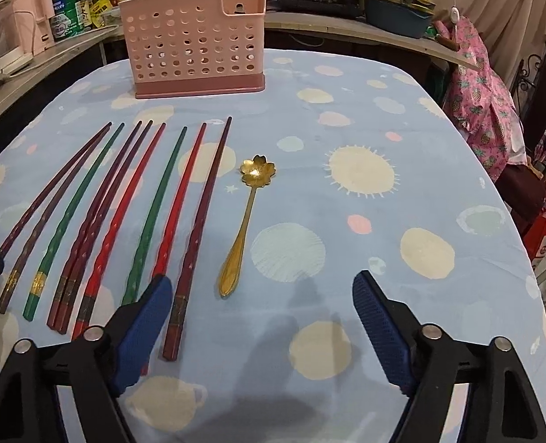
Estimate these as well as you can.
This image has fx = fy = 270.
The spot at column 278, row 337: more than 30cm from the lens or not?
no
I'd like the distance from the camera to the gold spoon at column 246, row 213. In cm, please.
20.1cm
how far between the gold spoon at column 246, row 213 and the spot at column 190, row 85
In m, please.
0.226m
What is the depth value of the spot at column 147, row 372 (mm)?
127mm
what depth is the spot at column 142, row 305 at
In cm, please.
8.5cm
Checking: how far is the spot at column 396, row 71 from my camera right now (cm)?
43.8cm
